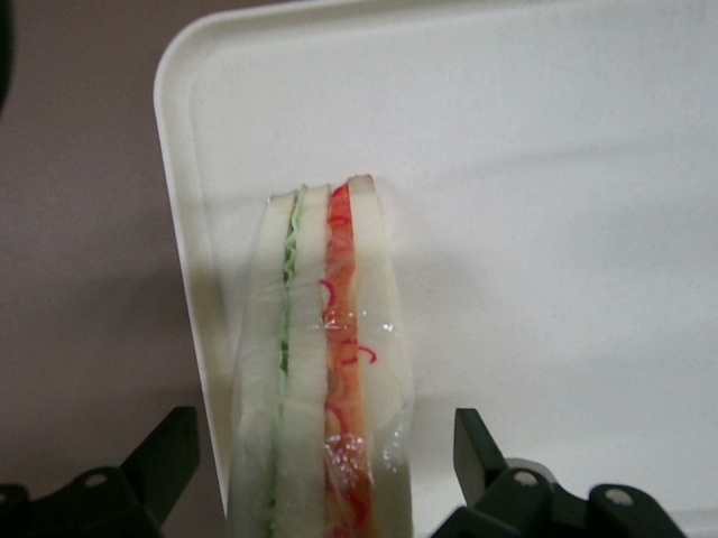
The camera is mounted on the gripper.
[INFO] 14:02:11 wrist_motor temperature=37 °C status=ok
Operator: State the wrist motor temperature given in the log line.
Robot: 37 °C
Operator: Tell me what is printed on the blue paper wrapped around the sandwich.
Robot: The sandwich is wrapped in clear plastic, not blue paper.
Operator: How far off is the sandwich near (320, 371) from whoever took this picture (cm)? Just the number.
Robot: 13.1
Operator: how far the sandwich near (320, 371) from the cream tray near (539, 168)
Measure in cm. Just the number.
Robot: 13.3
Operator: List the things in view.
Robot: A wrapped sandwich, a white tray, a brownish surface and black gripper jaws are in view.
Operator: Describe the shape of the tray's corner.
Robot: Rounded
